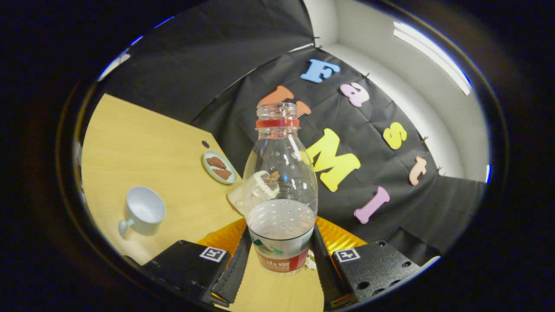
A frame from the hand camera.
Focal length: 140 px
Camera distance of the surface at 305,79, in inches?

37.4 in.

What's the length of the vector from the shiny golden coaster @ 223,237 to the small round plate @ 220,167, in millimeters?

592 mm.

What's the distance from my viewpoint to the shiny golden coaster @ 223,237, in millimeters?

92 mm.

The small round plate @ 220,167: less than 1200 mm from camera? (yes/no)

Yes.

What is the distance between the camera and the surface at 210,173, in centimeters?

54.2 cm.

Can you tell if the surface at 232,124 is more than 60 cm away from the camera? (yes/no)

Yes.

